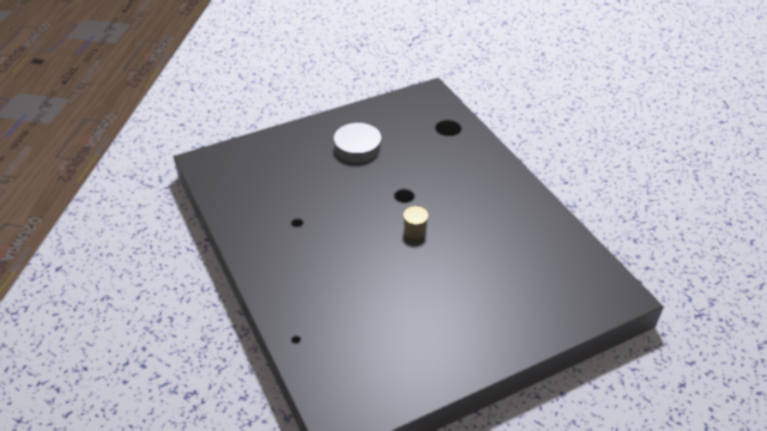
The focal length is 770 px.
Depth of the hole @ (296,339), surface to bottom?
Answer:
5 mm
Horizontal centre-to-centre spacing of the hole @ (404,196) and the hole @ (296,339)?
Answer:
94 mm
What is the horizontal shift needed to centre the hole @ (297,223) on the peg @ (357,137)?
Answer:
60 mm
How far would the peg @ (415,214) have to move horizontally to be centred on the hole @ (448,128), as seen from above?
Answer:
77 mm
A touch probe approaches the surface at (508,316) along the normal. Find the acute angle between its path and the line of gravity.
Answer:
0°
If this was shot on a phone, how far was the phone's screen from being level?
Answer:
46°
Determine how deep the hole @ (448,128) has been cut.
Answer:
9 mm
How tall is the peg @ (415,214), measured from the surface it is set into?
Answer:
10 mm
